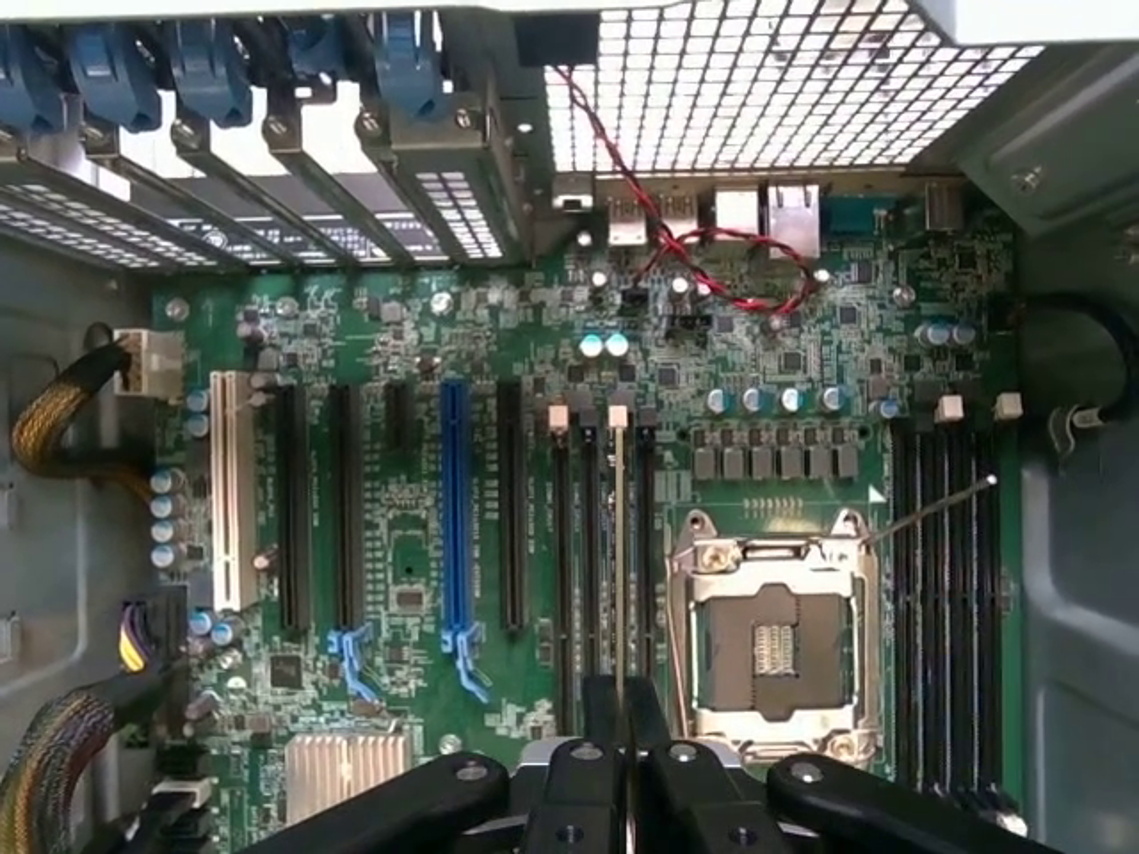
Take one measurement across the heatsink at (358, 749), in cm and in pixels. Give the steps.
Real span ≈ 4.5 cm
Edges: (286, 783), (399, 731)
Span in pixels = √((399 - 286)² + (783 - 731)²) = 124 px
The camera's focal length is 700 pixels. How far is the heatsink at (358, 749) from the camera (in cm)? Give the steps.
Depth = focal length · real span / span in pixels = 700 · 4.5 / 124 = 25.4 cm
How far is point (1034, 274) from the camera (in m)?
0.247
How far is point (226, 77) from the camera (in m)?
0.138
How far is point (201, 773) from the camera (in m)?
0.262
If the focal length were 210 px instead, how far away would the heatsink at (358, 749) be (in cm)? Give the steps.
Depth = focal length · real span / span in pixels = 210 · 4.5 / 124 = 7.6 cm
